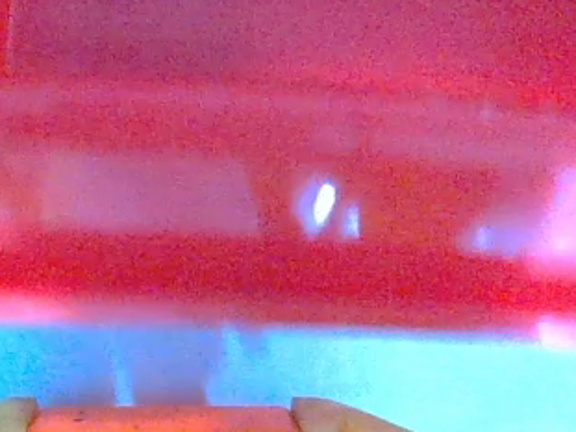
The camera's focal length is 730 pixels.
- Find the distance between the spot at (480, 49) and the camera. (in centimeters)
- Around 10.2 cm.
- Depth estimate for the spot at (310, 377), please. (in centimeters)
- Around 10.2 cm.
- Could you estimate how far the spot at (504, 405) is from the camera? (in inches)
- Around 4.3 in.
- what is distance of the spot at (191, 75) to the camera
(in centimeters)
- Around 9.4 cm.
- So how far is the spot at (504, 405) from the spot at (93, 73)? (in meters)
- Around 0.072 m.
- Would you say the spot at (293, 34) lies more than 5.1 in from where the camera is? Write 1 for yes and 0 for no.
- 0
